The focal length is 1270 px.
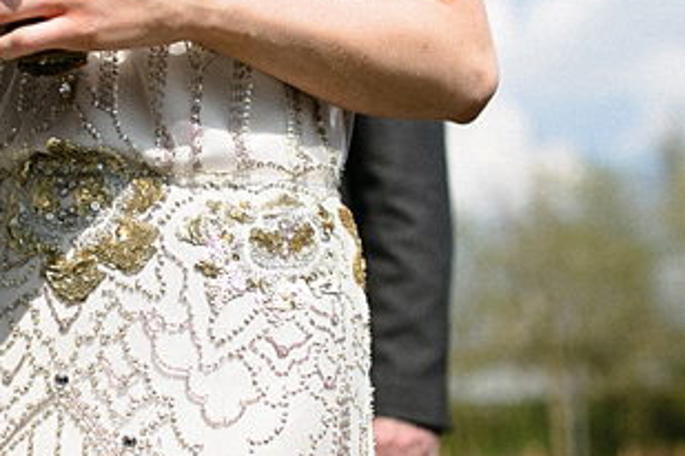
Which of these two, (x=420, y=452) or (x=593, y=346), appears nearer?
(x=420, y=452)

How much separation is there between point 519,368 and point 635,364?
134 inches

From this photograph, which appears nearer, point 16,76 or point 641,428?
point 16,76

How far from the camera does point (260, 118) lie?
1494 millimetres

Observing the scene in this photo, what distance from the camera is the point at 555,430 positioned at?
38.0 meters

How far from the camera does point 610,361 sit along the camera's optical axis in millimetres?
37181

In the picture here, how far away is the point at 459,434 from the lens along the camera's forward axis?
38000mm

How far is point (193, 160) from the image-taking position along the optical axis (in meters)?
1.45

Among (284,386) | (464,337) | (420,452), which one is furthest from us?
(464,337)

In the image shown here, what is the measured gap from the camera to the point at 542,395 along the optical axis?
1479 inches

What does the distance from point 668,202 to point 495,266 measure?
5.66 metres

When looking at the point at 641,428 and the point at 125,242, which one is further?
the point at 641,428

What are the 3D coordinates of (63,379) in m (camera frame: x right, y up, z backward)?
(-0.30, -0.17, -1.38)

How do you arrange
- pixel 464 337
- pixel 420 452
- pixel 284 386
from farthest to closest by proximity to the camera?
pixel 464 337
pixel 420 452
pixel 284 386

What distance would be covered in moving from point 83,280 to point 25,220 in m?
0.11

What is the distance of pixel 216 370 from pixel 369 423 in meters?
0.21

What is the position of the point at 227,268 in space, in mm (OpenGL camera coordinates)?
(-129, -46, -1417)

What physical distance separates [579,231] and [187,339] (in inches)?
1393

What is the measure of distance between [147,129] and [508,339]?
1389 inches

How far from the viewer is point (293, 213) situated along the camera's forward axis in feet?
4.78

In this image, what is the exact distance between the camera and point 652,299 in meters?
36.6

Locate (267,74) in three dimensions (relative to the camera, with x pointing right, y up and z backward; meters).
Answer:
(-0.09, 0.18, -1.49)

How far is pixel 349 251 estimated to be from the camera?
60.0 inches
